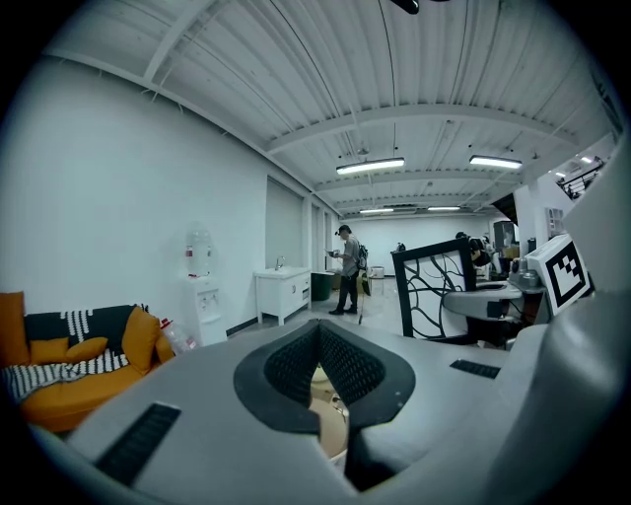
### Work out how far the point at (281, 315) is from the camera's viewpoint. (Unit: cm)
It's 197.8 centimeters away.

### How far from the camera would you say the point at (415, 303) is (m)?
Around 0.178 meters.

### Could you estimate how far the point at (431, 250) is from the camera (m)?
Roughly 0.176 meters.

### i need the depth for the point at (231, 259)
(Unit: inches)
The camera is 70.1 inches from the point at (231, 259).

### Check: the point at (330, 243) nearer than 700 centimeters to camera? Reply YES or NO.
YES

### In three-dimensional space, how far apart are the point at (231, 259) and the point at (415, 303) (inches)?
Roughly 80.7 inches in a straight line.

